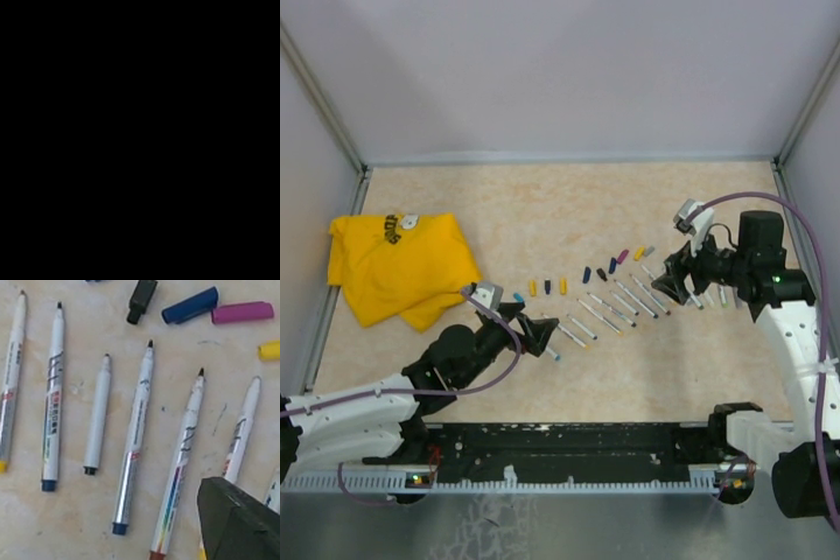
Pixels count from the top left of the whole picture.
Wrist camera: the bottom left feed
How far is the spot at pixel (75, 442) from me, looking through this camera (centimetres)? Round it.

36 centimetres.

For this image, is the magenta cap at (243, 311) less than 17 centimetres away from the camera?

No.

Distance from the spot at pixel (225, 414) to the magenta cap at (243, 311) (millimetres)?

74 millimetres.

